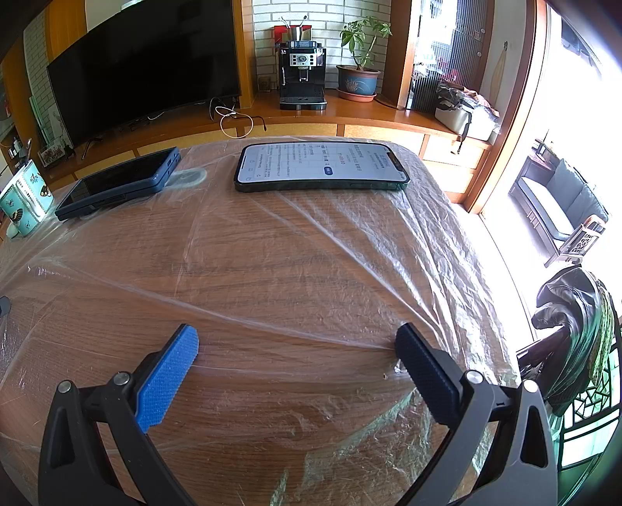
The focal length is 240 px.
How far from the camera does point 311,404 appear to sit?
0.312 ft

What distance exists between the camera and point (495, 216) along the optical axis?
1.170m

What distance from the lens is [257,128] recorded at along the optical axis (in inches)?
37.38

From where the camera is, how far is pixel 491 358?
0.100 m

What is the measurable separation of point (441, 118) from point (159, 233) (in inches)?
57.33

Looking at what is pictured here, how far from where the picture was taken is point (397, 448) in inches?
3.13

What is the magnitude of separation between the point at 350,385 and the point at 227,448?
6.6 cm

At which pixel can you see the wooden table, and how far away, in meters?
(272, 249), 0.145 meters

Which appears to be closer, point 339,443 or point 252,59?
point 339,443

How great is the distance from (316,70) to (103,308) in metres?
1.193

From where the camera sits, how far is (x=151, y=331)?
0.370 feet

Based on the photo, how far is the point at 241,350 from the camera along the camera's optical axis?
110mm

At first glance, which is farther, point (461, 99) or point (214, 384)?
point (461, 99)

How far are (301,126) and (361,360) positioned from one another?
1083 mm

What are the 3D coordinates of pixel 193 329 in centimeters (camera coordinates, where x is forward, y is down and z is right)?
(10.4, 3.2, -5.0)

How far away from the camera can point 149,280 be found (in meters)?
0.132

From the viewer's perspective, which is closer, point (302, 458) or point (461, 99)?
point (302, 458)

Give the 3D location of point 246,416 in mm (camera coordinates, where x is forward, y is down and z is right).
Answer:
(91, 70, -24)
